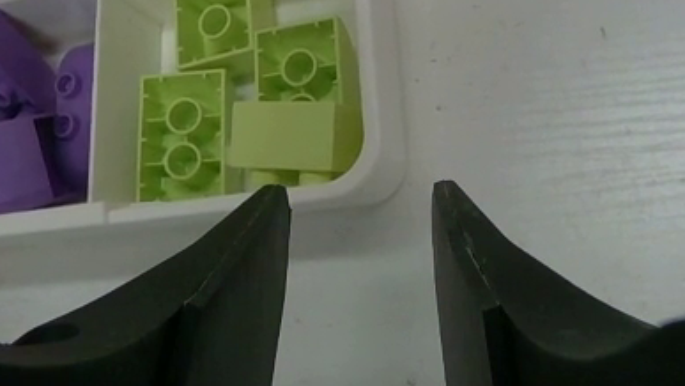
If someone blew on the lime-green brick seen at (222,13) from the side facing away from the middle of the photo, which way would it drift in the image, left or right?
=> right
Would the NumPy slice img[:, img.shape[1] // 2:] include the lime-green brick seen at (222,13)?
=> no
